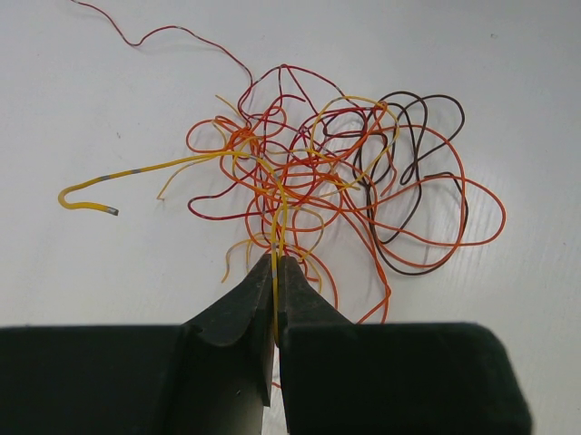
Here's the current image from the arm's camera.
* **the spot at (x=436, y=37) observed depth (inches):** 11.2
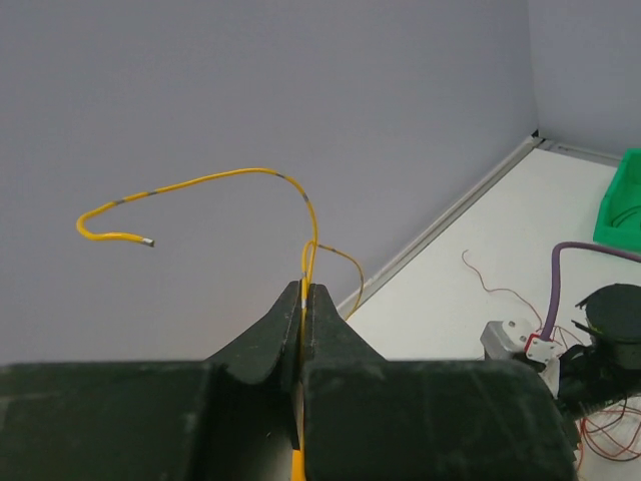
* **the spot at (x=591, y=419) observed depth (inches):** 20.5
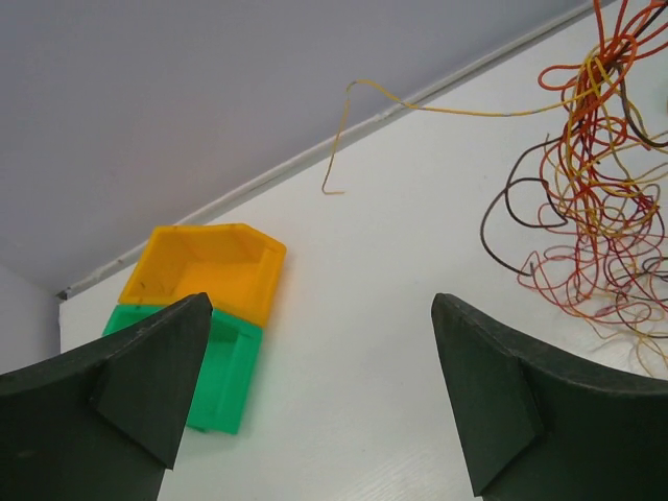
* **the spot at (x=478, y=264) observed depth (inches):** 19.4
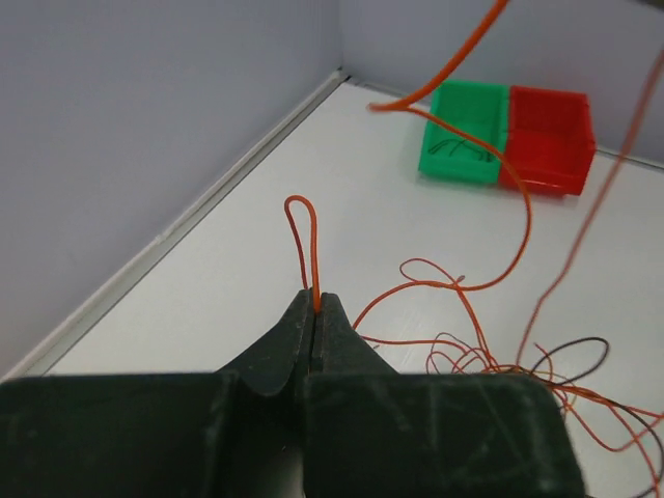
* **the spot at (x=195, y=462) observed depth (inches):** 1.2
